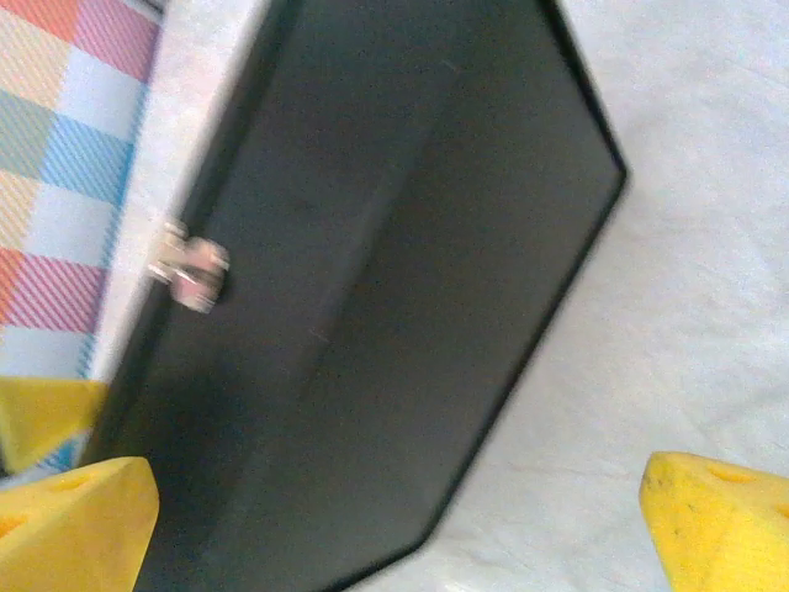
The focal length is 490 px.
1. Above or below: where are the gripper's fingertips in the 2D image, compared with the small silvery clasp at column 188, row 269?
below
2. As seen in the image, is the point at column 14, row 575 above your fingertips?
no
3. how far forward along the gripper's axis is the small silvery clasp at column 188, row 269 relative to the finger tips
~3.1 in
